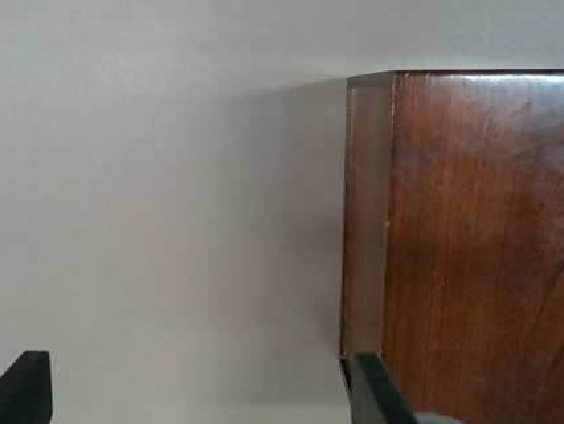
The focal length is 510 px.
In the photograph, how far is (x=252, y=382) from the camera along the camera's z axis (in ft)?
2.171

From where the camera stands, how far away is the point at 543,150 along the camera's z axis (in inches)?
15.35

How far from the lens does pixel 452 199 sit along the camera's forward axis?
0.396 metres

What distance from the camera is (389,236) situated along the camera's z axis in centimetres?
40.2

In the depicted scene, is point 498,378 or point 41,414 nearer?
point 41,414

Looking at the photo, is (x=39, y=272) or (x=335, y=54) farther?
(x=39, y=272)

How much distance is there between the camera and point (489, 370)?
16.87 inches

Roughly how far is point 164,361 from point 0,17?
45.9 cm

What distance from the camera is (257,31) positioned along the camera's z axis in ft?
1.849

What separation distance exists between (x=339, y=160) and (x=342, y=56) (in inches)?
4.63

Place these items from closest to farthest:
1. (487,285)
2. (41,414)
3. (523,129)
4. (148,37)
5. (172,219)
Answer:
(41,414) < (523,129) < (487,285) < (148,37) < (172,219)

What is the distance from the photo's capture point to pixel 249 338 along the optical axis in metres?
0.648

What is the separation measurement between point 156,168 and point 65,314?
224 mm

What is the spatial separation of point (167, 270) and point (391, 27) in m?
0.384

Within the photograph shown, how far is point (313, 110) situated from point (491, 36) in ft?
0.688

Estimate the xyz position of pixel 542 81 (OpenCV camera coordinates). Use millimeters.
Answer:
(185, -94, 379)

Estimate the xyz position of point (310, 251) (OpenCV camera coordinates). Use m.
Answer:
(0.033, 0.046, 0.624)

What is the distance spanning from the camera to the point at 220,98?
580mm

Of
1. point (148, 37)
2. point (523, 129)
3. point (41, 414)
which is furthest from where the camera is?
point (148, 37)

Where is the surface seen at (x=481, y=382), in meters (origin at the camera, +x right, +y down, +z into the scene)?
(0.157, 0.135, 0.431)

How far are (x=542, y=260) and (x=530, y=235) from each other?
0.88 inches

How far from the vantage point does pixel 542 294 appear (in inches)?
16.34

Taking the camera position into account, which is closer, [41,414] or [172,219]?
[41,414]
